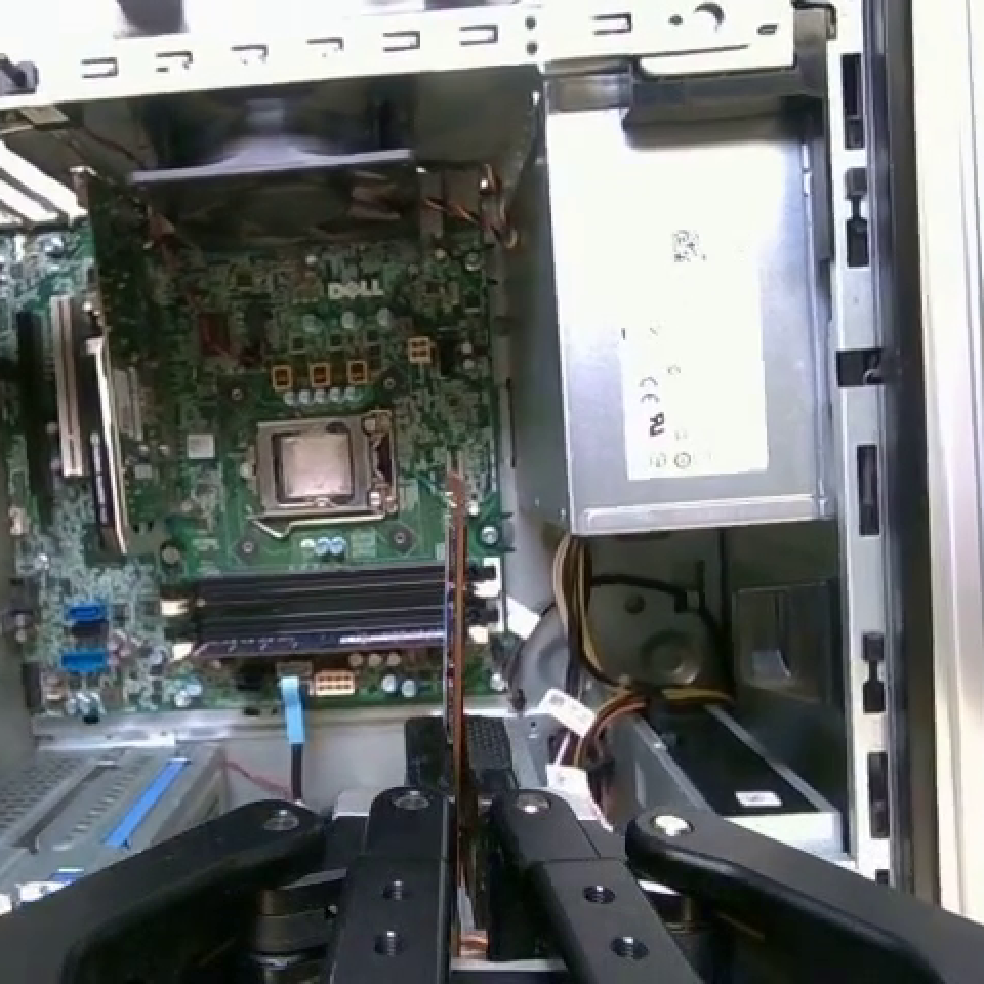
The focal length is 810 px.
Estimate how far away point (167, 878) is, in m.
0.096
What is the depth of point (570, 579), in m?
0.387
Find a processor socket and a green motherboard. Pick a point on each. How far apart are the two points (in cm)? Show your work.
Processor socket: at (326, 466), depth: about 39.1 cm
Green motherboard: at (294, 394), depth: about 38.9 cm
Offset across the image: about 3.8 cm
Depth offset = 39.1 - 38.9 = 0.2 cm
Total distance = sqrt(offset across the image^2 + depth offset^2) = sqrt(3.8^2 + 0.2^2) = 3.8 cm
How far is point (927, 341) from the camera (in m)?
0.228
